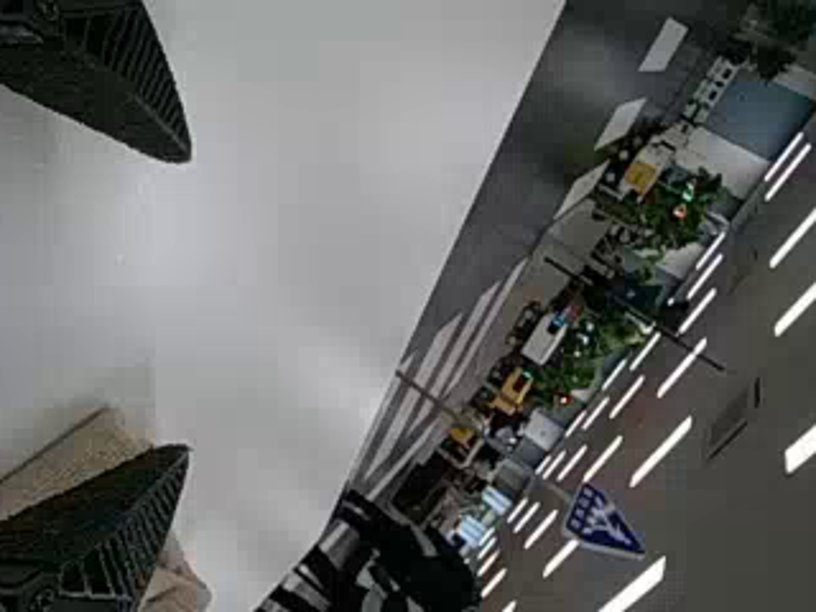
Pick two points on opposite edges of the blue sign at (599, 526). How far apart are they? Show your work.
Physical span ≈ 43.9 cm
Edge pixels: (574, 501), (630, 557)
Apparent span = √((630 - 574)² + (557 - 501)²) = 79 px
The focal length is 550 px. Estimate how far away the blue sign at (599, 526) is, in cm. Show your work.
Depth = focal length × physical span / apparent span = 550 × 43.9 / 79 = 305.6 cm
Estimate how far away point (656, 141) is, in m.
7.695
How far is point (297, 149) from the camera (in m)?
0.280
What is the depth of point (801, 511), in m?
3.341
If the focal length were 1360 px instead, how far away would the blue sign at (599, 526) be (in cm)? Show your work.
Depth = focal length × physical span / apparent span = 1360 × 43.9 / 79 = 755.7 cm
